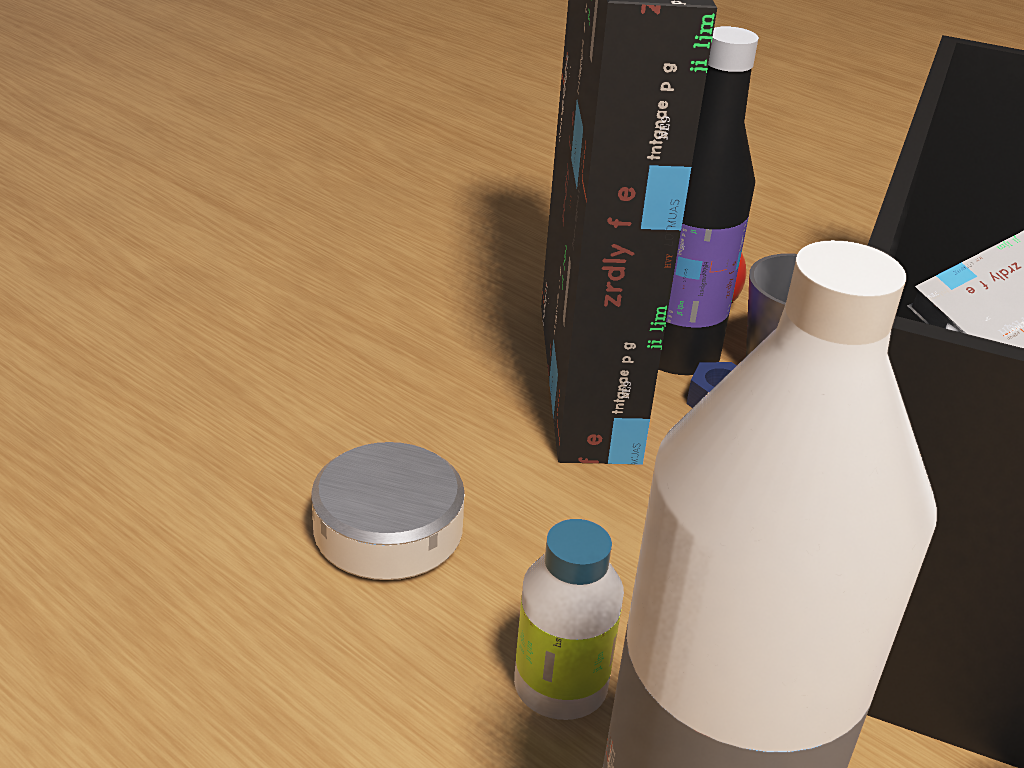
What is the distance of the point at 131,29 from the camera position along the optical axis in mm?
1294

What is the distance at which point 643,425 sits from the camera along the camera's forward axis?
0.723m

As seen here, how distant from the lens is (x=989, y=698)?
558 millimetres

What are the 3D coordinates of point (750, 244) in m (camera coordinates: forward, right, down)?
(0.984, 0.198, -0.116)

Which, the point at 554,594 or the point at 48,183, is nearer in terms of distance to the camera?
the point at 554,594

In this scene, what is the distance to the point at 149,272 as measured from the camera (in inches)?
35.10

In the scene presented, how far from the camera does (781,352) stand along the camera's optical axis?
339 millimetres

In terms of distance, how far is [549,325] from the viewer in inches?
32.13

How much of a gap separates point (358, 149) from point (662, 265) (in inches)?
19.92

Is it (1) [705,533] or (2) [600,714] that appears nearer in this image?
(1) [705,533]

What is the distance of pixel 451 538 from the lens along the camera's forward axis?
0.654 meters

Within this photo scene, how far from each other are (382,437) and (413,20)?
0.772m

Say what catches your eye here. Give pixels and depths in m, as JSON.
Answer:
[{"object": "bottle", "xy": [713, 210], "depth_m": 0.749}]

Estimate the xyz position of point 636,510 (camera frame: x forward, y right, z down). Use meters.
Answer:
(0.708, 0.074, 0.076)

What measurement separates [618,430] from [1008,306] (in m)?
0.231

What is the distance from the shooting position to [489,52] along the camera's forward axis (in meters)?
1.304

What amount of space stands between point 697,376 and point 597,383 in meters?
0.113

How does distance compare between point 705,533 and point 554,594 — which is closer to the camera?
point 705,533
